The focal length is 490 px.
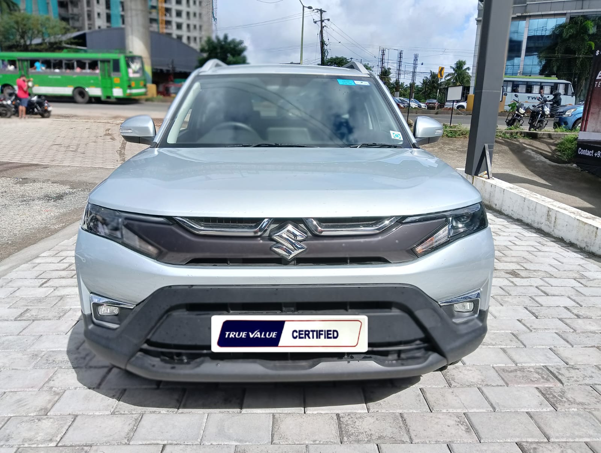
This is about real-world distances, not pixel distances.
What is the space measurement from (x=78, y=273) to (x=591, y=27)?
5762cm

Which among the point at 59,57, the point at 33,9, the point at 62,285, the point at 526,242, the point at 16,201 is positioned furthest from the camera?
the point at 33,9

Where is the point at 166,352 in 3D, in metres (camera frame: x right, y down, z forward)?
(-0.55, 0.52, 2.01)

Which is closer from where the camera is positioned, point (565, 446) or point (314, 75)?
point (565, 446)

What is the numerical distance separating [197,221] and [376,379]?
1.00 metres

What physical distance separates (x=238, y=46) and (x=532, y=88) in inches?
923

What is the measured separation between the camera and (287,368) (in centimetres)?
199

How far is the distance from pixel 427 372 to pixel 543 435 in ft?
2.07

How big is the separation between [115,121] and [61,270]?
53.2 ft

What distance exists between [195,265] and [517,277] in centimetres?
329

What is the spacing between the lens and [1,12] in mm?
50344

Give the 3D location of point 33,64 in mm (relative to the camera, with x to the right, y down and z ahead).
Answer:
(-16150, -9808, 29562)

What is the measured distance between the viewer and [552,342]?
3.07m

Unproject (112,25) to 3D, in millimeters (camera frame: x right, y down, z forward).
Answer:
(-24942, -26636, 64812)

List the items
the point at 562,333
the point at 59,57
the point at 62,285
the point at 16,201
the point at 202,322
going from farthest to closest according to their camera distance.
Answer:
the point at 59,57 → the point at 16,201 → the point at 62,285 → the point at 562,333 → the point at 202,322

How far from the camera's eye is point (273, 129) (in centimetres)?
313

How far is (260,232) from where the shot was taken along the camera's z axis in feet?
6.34

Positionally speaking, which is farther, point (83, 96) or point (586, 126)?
point (83, 96)

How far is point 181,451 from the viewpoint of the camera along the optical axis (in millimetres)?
2021

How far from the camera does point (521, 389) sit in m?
2.53

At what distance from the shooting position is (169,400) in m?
2.38

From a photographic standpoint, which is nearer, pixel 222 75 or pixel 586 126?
pixel 222 75

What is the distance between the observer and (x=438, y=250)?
2.05 m
